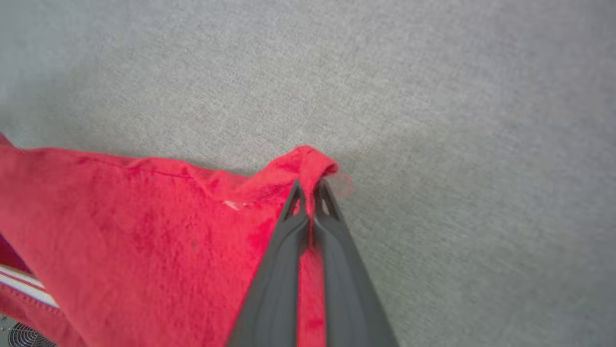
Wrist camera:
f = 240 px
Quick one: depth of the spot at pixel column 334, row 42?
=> 16.0 cm
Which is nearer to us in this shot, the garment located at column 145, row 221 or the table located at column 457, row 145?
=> The table
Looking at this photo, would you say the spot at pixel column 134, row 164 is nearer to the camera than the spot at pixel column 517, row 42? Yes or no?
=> No
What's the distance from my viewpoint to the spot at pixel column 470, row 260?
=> 12.9 cm
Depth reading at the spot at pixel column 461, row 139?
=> 13.8 cm
